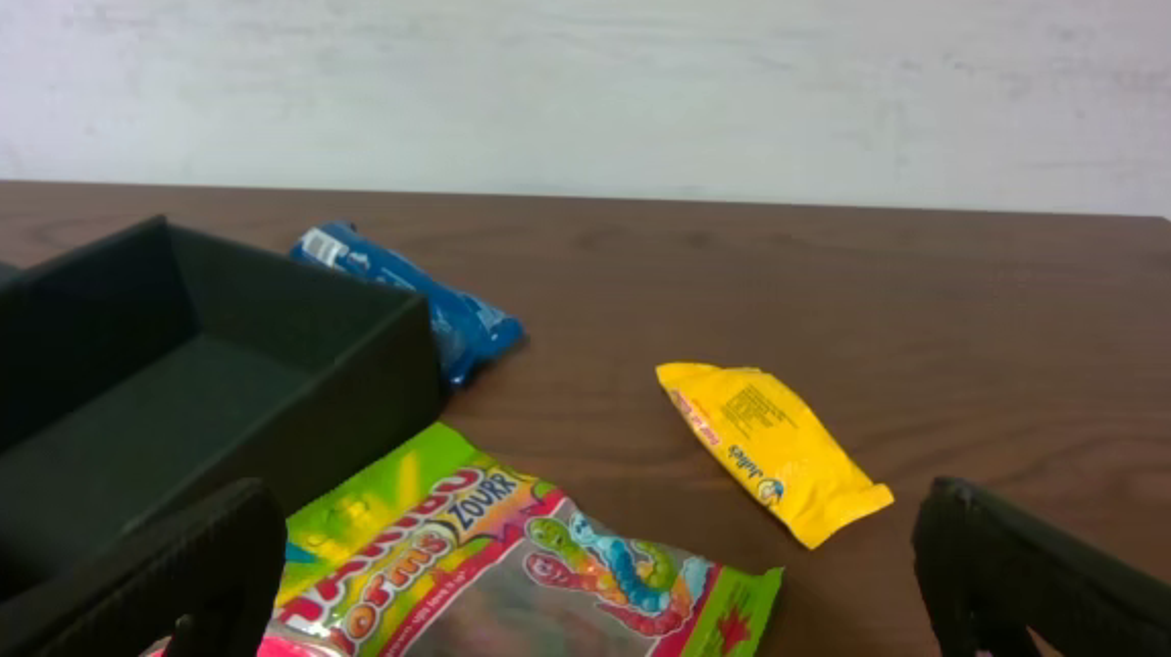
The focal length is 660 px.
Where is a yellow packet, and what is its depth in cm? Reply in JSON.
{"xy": [770, 449], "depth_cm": 31.1}
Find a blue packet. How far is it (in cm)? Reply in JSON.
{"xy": [466, 325], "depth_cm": 38.4}
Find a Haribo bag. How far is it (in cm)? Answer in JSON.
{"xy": [502, 576], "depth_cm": 24.6}
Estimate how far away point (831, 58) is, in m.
0.542
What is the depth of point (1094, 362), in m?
0.421
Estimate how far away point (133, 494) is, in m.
0.304
